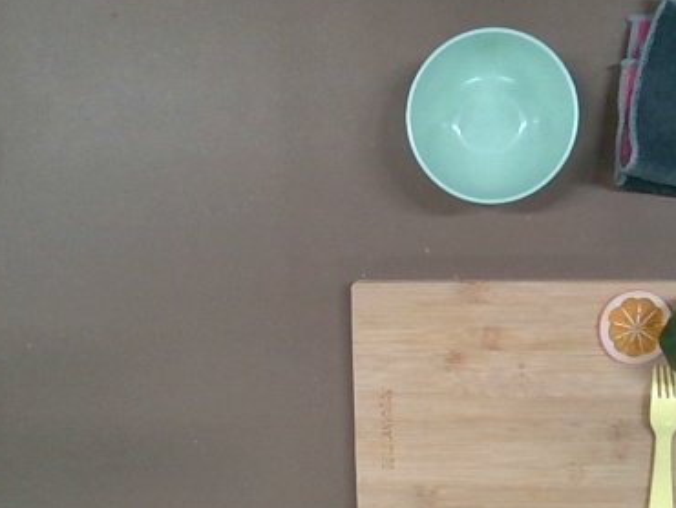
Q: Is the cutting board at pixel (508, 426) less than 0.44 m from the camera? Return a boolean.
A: false
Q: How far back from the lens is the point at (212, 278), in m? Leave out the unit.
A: 0.597
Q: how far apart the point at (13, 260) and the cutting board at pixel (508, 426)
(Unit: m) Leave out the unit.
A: 0.435
